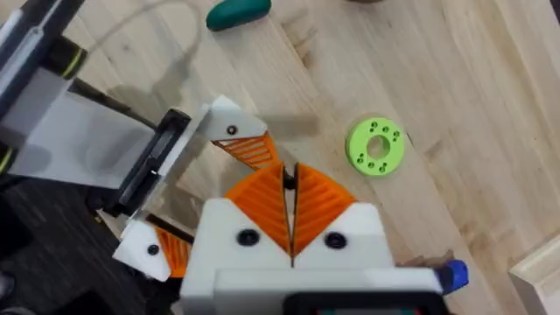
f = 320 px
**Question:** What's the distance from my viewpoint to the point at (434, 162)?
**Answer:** 51.6 cm.

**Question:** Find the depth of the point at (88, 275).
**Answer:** 134.0 cm.

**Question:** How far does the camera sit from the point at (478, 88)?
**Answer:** 51.4 cm.

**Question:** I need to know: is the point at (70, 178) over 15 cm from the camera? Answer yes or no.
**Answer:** Yes.

